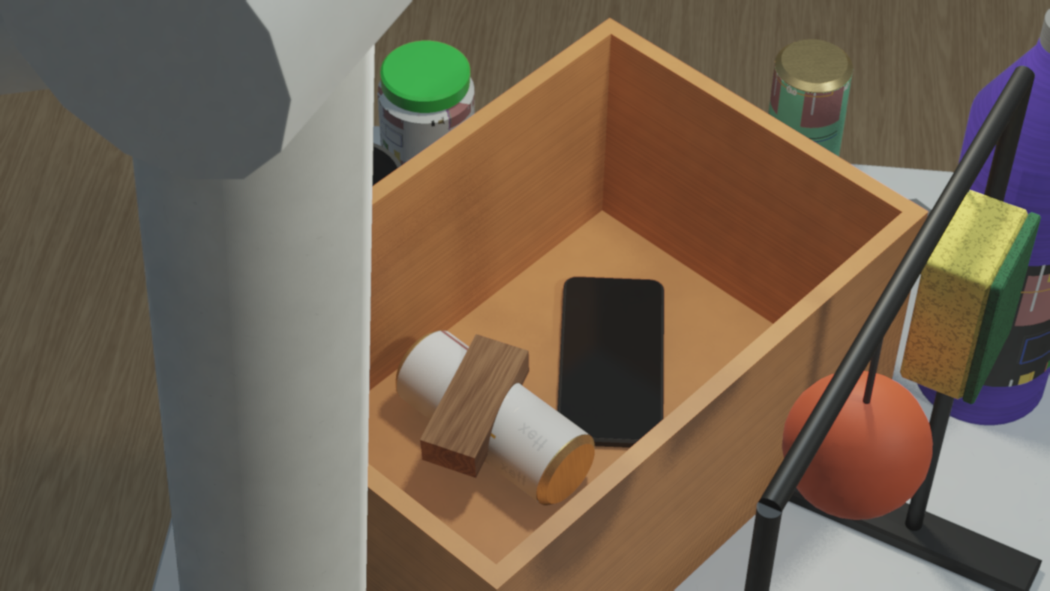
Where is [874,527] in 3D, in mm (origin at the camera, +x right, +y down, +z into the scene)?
(219, 145, 1322)

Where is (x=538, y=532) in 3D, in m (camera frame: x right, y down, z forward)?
(0.007, 0.126, 1.123)

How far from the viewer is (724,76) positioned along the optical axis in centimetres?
267.8

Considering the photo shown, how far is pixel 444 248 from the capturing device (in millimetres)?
1378

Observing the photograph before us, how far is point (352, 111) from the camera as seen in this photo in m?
0.64

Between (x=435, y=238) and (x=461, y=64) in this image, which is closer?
(x=435, y=238)

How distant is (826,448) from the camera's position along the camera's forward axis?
98.1cm

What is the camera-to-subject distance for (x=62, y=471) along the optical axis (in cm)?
225.1

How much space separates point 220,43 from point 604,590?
0.71 meters

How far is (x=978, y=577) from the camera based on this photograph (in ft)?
4.27

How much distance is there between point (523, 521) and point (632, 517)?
15.8cm

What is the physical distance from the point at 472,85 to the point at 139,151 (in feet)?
2.88

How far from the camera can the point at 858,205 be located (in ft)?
4.30

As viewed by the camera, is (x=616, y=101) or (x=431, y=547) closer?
(x=431, y=547)

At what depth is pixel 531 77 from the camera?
1364 mm

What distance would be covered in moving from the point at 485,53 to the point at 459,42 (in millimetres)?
40

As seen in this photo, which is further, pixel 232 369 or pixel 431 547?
pixel 431 547
